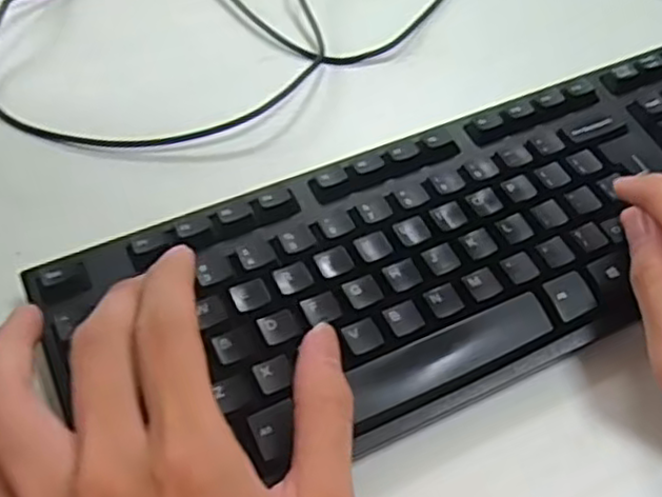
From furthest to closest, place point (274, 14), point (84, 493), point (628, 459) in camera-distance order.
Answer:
point (274, 14) → point (628, 459) → point (84, 493)

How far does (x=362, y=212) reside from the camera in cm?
32.2

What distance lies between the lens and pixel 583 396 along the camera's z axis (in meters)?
0.287

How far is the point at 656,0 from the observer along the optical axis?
1.486 ft

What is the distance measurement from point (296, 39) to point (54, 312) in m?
0.224

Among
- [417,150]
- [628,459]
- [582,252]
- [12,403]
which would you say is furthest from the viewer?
[417,150]

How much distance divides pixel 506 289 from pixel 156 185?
0.191 m

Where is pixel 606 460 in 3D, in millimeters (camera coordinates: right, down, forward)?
(112, 86, 270)

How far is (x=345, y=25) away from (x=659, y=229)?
0.248 metres

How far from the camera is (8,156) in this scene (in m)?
0.396

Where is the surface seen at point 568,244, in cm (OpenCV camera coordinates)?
(10.7, -0.2, 30.5)

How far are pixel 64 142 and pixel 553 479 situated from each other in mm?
302

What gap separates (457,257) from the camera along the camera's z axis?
0.304 meters

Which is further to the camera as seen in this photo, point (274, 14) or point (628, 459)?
point (274, 14)

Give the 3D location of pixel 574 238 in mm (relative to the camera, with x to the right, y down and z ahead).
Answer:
(109, -5, 306)

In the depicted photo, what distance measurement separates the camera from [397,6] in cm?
46.0

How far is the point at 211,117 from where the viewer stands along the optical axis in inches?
16.28

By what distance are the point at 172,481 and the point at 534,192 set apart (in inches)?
8.05

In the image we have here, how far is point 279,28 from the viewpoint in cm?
44.8

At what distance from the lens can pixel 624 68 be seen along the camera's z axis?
370 mm

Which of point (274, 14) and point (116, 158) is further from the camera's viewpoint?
point (274, 14)

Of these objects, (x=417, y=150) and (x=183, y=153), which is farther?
(x=183, y=153)

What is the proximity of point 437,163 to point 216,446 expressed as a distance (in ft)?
0.605
